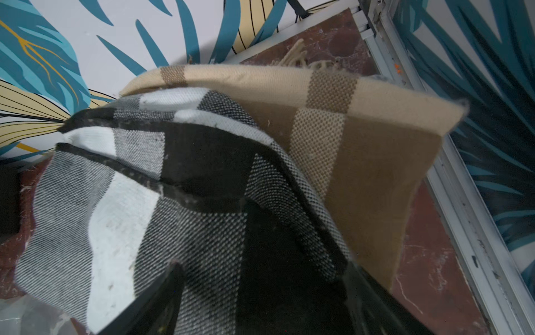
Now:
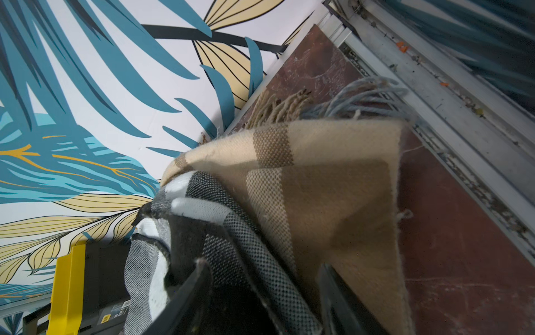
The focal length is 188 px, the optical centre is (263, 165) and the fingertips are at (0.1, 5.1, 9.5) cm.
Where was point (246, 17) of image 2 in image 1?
out of view
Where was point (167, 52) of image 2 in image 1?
out of view
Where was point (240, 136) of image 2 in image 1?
[290, 70]
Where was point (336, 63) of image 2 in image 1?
[358, 54]
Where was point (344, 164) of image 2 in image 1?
[407, 127]
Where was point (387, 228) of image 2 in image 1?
[410, 187]
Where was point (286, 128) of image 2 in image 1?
[357, 79]
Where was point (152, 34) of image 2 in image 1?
out of view
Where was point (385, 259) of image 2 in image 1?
[398, 211]
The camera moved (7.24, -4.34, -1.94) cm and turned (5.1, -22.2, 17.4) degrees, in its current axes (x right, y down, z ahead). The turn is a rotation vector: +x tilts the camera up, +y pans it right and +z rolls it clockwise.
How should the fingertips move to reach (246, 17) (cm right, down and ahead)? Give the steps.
Same point in image 1: out of view, so can't triangulate
Depth by eye ≈ 22.9 cm
Right of the camera ≈ -2.0 cm
Down from the camera ≈ -16.8 cm
Offset = (right, down, depth) - fingertips = (-2.0, -16.8, 22.9) - (0.1, 5.1, 9.5) = (-2.1, -21.9, 13.4) cm
If I closed now, would that point be between the fingertips? no
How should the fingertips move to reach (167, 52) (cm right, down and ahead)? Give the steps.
Same point in image 1: out of view, so can't triangulate
Depth by eye ≈ 22.9 cm
Right of the camera ≈ -11.7 cm
Down from the camera ≈ -12.8 cm
Offset = (right, down, depth) - fingertips = (-11.7, -12.8, 22.9) - (0.1, 5.1, 9.5) = (-11.8, -17.9, 13.4) cm
If I closed now, would that point be between the fingertips? no
